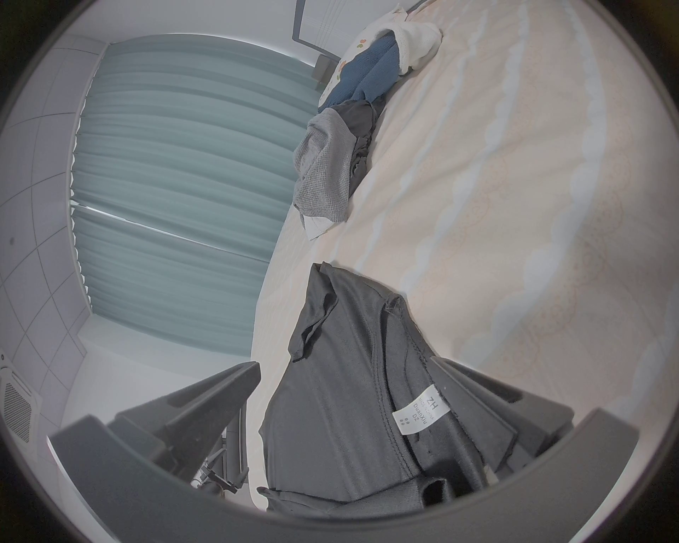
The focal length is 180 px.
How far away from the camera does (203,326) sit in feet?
6.081

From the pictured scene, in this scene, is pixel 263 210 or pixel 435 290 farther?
pixel 263 210

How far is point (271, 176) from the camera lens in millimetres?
1336

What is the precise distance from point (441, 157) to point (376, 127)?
0.731 ft

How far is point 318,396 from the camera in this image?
0.678ft

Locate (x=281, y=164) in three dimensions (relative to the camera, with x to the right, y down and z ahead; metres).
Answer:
(-0.460, -0.858, 1.311)

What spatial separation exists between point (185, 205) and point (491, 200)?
1.870 metres

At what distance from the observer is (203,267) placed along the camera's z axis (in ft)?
5.098

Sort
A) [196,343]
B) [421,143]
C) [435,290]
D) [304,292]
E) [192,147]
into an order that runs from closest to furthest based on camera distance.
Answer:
[435,290] → [421,143] → [304,292] → [192,147] → [196,343]

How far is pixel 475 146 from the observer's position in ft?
0.347

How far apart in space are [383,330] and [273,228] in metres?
1.606

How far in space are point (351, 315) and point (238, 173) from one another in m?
1.579

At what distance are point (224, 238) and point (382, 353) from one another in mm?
1764

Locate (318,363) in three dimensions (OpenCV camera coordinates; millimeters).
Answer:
(-27, 124, 230)

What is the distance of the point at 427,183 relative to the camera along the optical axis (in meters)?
0.149

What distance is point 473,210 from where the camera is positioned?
0.105 meters

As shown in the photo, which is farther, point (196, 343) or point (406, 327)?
point (196, 343)

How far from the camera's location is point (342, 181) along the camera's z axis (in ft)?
0.834

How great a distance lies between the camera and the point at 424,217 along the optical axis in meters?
0.145

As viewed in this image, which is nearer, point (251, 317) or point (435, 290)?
point (435, 290)

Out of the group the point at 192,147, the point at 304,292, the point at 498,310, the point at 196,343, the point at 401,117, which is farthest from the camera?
the point at 196,343

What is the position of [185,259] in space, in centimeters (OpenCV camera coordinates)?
(-148.3, -12.1, 145.0)

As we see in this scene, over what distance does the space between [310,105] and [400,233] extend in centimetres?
163.1
